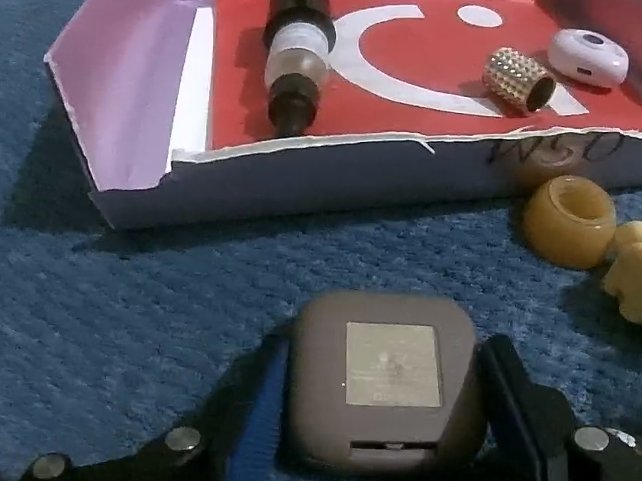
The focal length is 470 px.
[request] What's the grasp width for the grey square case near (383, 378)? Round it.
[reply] 4 centimeters
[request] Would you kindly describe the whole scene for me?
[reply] A textured blue fabric covers the surface, and two dark gripper fingers reach in from the bottom around a greyish-brown rounded square object. Behind it is a shallow cardboard box with a red and white inside, holding a few small items. A yellowish ring-shaped object and another pale yellow piece lie on the fabric at the right.
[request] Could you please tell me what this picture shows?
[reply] It shows a robotic gripper around a rounded square object on blue fabric, with an open shallow box and several small items nearby.
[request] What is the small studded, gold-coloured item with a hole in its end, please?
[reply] It looks like a decorative bead.
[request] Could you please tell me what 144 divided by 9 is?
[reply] 16
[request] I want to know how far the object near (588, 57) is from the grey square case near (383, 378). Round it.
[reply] 23 centimeters
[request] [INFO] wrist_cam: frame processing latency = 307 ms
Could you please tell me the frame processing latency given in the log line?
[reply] 307 ms
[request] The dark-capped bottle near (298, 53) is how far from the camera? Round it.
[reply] 19 centimeters
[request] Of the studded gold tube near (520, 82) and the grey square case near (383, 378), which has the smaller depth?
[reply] the grey square case
